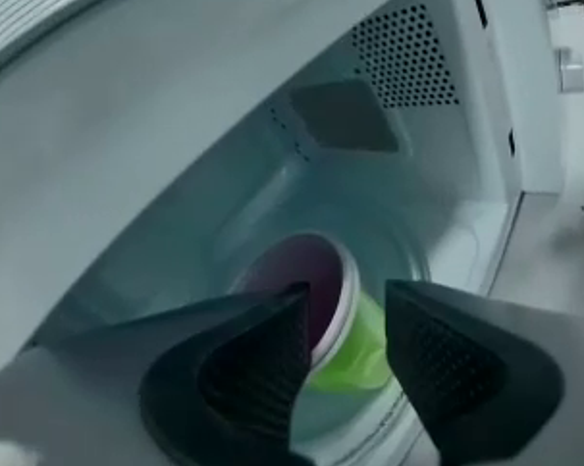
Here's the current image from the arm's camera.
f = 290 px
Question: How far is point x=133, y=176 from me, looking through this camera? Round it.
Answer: Looks like 5 cm.

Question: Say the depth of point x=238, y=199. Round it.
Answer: I'd say 36 cm.

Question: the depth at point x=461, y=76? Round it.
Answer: 12 cm or so.

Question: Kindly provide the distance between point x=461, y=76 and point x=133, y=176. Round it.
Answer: approx 16 cm

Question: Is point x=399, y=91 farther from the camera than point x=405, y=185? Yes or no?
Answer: No.

